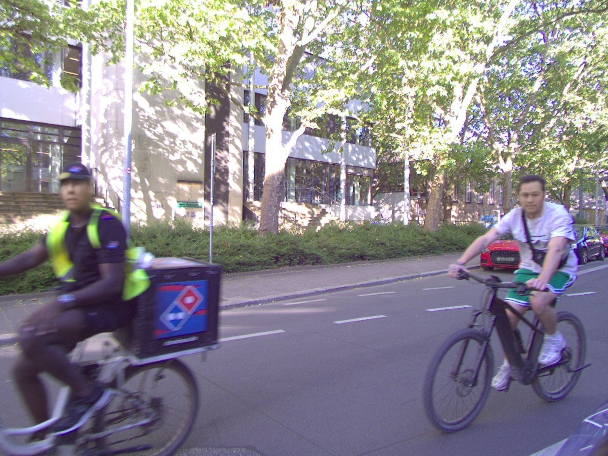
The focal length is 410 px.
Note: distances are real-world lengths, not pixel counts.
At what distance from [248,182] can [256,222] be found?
9.20 m

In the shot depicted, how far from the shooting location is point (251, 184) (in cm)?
2127

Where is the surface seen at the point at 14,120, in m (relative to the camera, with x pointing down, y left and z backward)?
(-4.56, 12.74, -16.99)

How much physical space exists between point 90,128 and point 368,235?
11555 millimetres

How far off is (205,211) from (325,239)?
23.5 feet

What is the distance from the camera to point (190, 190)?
1769cm

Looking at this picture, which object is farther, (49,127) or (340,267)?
(49,127)

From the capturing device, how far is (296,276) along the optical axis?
1018 centimetres

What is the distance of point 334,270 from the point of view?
1152 cm

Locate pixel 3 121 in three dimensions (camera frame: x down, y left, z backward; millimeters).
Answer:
(-5332, 15659, -20079)

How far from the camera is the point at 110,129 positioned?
15816 millimetres

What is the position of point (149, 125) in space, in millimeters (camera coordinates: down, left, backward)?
(-4037, 6316, -16289)

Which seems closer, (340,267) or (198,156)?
(340,267)

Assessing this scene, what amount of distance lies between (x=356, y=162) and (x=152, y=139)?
2005 centimetres

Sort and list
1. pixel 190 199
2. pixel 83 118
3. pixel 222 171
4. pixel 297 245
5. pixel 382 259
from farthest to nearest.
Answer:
pixel 222 171, pixel 190 199, pixel 83 118, pixel 382 259, pixel 297 245

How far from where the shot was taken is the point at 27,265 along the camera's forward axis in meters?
2.17

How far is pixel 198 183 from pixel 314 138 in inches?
549

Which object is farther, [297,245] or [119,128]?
[119,128]

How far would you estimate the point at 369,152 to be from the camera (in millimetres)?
34613

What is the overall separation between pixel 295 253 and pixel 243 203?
10.2m

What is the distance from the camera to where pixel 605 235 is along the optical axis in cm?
1985

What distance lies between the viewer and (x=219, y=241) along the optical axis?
10312 mm

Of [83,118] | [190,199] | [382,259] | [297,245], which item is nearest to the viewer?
[297,245]
